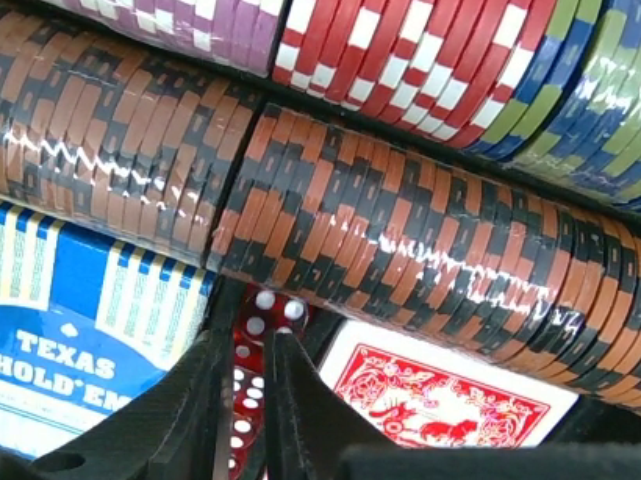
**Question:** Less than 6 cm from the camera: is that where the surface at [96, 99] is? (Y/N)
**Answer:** N

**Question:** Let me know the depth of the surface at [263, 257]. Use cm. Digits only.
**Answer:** 11.9

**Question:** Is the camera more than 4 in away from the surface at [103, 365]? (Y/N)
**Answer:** Y

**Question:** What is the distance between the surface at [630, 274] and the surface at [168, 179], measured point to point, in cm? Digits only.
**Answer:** 9.2

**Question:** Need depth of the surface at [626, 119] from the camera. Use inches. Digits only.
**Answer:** 4.0

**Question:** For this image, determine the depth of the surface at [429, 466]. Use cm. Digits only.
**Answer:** 3.3

